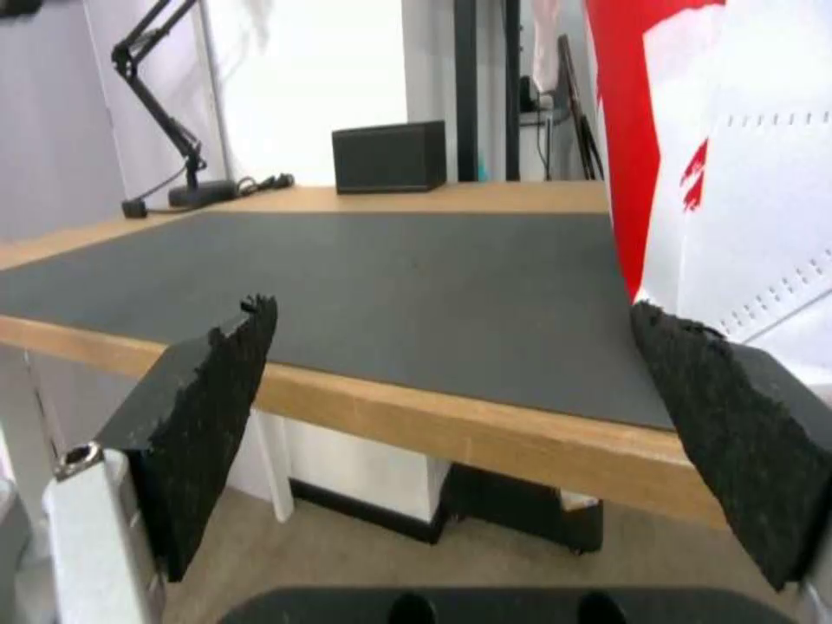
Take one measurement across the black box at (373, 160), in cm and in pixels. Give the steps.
Actual size ≈ 22.2 cm
Edges: (335, 164), (444, 154)
Size in pixels = √((444 - 335)² + (164 - 154)²) = 109 px
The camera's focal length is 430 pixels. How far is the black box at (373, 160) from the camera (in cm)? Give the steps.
Distance = focal length × actual size / size in pixels = 430 × 22.2 / 109 = 87.6 cm
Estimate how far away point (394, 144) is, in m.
0.81
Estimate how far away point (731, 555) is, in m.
1.10
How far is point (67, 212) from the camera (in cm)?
111.8
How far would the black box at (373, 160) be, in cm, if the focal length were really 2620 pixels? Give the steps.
Distance = focal length × actual size / size in pixels = 2620 × 22.2 / 109 = 533.6 cm
